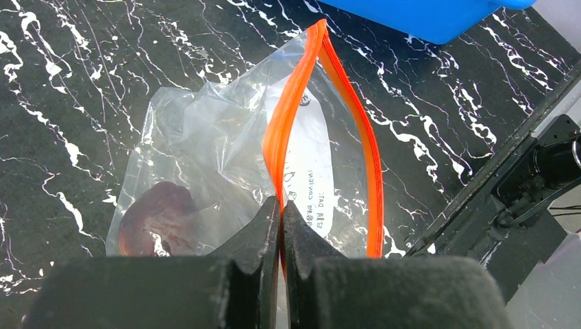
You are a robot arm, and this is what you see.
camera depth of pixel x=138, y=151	34.0 cm.
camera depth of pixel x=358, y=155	38.6 cm.
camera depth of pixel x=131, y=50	36.9 cm.
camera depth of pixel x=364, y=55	42.7 cm.
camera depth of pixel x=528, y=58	48.2 cm.
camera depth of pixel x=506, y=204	40.6 cm.
